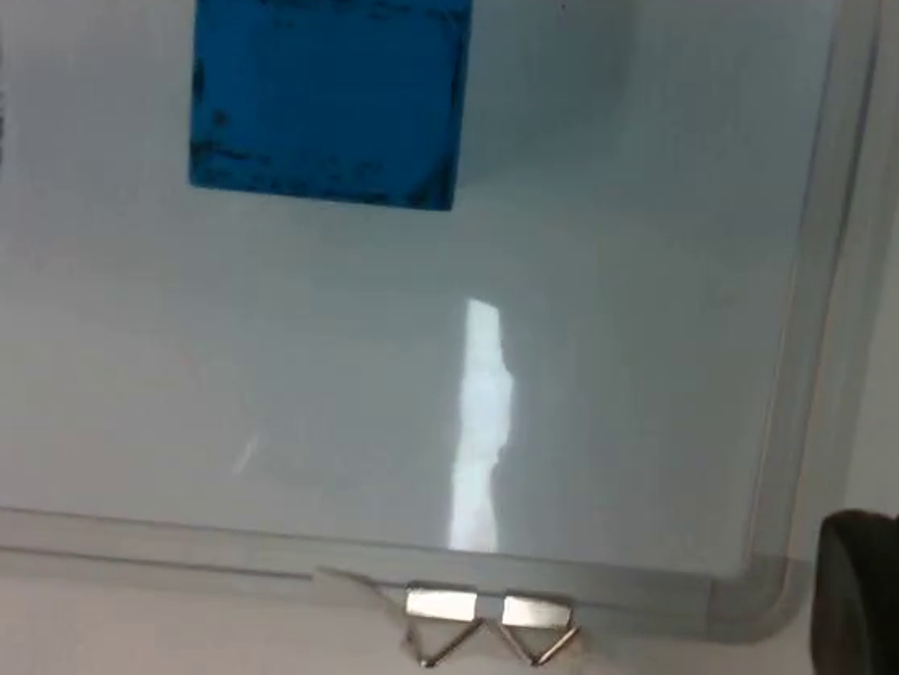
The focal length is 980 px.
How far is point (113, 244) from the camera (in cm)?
23.9
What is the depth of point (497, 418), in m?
0.248
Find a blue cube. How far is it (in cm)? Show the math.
Location: (329, 58)
Endpoints: (193, 50), (466, 75)
Apparent size = sqrt((466 - 193)^2 + (75 - 50)^2) = 274 px
Actual size: about 5.0 cm
Depth = focal length * actual size / apparent size = 980 * 5.0 / 274 = 17.9 cm
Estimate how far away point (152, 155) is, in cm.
23.6
